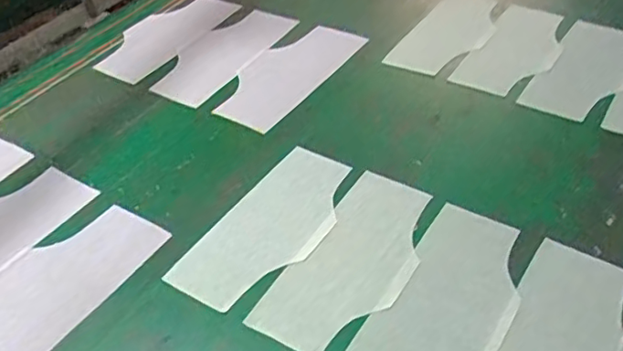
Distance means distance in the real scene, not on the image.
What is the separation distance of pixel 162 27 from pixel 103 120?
11.80 inches

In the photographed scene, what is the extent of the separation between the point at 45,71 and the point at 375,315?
0.837 m

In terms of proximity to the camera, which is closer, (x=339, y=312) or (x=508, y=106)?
(x=339, y=312)

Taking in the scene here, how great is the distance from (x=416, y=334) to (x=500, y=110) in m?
0.445

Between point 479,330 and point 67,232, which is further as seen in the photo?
point 67,232

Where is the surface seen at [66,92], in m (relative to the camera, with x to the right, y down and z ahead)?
(-0.442, -0.149, 1.095)

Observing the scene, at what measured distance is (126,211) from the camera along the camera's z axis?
33.04 inches

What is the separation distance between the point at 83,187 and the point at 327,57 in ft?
1.577

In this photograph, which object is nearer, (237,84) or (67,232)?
(67,232)

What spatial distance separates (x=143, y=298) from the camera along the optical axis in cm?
72.2

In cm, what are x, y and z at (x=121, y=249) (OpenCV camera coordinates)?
(-24.4, 9.6, 78.0)

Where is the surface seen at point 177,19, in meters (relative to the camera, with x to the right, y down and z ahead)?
(-0.282, -0.328, 1.279)

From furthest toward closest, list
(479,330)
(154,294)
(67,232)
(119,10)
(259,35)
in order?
(119,10) > (259,35) > (67,232) > (154,294) > (479,330)

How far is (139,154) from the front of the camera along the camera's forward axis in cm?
96.2

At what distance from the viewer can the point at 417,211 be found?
2.586 feet

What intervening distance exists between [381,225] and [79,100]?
2.010ft

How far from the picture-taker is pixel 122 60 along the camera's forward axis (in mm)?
1161

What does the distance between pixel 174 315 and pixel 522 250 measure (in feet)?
1.416

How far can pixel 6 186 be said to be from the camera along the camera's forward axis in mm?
923

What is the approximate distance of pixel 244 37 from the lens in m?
1.209

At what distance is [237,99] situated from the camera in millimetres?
1039

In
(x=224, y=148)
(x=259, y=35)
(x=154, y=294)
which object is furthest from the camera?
(x=259, y=35)

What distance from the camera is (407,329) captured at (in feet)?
2.189
